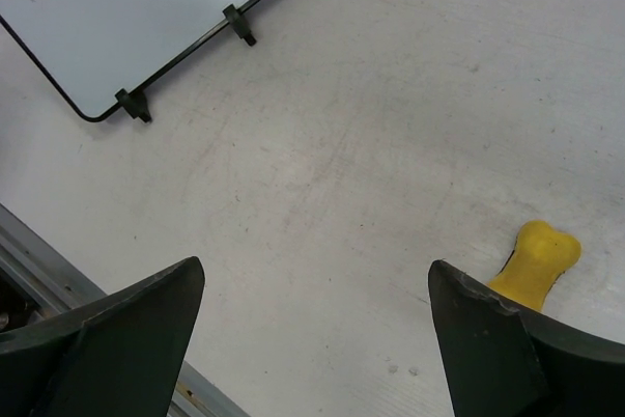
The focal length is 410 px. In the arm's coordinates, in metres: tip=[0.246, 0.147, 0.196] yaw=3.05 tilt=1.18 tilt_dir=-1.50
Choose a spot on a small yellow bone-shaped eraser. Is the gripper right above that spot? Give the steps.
Small yellow bone-shaped eraser: at (544, 252)
Going straight down, the gripper lands at: (408, 301)
Offset right in the image ~ 0.097 m
Offset up in the image ~ 0.028 m
Image right, in the arm's axes = (cos(yaw), sin(yaw)) = (cos(3.05), sin(3.05)) = (-0.996, 0.091)
Image up, in the arm's axes = (-sin(yaw), cos(yaw)) = (-0.091, -0.996)
Move = offset right * image right + offset up * image up = 0.097 * (-0.996, 0.091) + 0.028 * (-0.091, -0.996) = (-0.099, -0.019) m
New position = tip + move = (0.246, 0.147) + (-0.099, -0.019) = (0.147, 0.128) m
Distance to move = sqrt((-0.099)**2 + (-0.019)**2) = 0.101 m
Lined up (within 0.02 m)? 0.101 >= 0.02, so no
